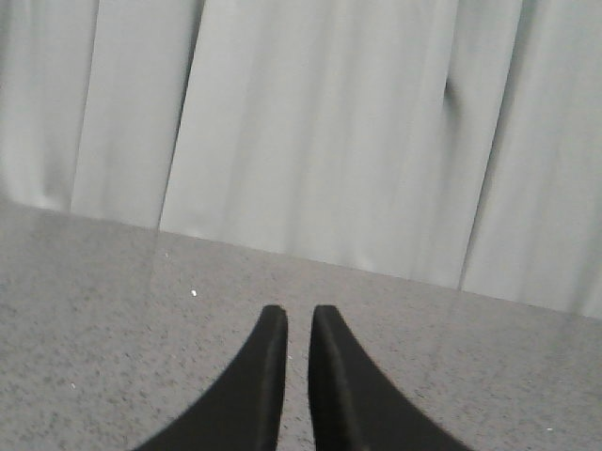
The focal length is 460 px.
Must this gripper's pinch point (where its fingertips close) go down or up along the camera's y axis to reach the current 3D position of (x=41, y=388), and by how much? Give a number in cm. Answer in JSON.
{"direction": "down", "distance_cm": 7.6}

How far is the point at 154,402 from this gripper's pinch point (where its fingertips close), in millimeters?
214

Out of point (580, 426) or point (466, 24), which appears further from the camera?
point (466, 24)

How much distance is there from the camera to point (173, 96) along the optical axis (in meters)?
0.615

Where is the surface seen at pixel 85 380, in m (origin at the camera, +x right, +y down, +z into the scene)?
(-0.137, 0.110, 0.296)

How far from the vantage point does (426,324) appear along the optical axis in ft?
1.685

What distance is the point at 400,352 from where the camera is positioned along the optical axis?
0.432 m

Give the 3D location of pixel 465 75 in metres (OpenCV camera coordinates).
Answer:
(0.224, -0.179, 0.639)

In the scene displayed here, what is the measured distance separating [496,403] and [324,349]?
1.161 ft

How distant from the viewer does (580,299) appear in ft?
2.302

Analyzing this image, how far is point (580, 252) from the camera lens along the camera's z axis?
695mm

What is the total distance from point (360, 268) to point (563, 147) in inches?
13.43

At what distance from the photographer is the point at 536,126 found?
64.0 cm

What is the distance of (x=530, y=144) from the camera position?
0.644 m

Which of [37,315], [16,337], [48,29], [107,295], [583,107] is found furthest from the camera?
[583,107]

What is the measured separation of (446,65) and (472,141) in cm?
10.9

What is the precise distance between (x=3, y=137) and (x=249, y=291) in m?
0.417

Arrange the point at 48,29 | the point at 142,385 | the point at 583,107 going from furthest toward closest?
the point at 583,107, the point at 48,29, the point at 142,385

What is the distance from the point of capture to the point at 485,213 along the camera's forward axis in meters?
0.663

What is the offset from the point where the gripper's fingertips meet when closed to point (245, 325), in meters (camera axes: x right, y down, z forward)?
(-0.050, 0.074, 0.301)

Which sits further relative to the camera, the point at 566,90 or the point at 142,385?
the point at 566,90

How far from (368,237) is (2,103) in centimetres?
53.0

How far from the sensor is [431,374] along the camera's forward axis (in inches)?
15.92

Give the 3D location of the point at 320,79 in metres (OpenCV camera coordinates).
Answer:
(0.026, -0.175, 0.637)

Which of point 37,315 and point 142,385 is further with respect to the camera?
point 37,315

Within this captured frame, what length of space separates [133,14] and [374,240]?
43.9 centimetres

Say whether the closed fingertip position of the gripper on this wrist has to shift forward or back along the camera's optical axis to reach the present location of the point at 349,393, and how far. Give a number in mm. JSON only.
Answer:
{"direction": "back", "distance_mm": 40}
